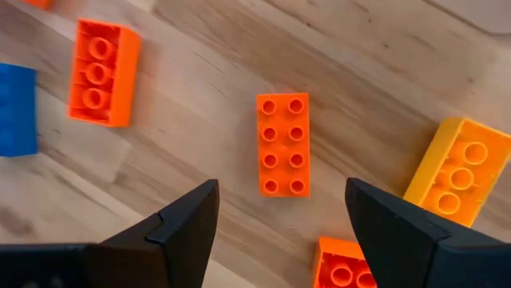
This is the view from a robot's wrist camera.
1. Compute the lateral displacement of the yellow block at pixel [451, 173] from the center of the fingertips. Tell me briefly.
Approximately 4 inches to the right.
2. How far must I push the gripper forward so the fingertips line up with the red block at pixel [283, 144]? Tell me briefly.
Estimated 2 inches.
